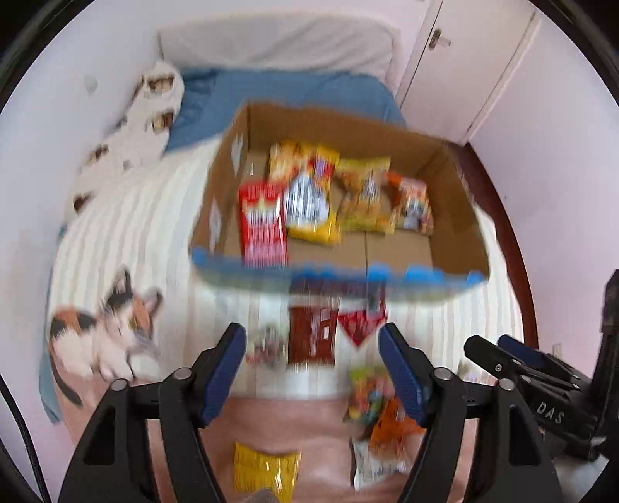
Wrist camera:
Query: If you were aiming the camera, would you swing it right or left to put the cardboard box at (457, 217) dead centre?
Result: right
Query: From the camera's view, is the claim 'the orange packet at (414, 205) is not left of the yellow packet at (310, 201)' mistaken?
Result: no
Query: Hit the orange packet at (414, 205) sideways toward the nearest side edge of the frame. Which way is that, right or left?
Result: right
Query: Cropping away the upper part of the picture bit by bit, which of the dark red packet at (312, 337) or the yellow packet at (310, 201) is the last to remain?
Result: the dark red packet
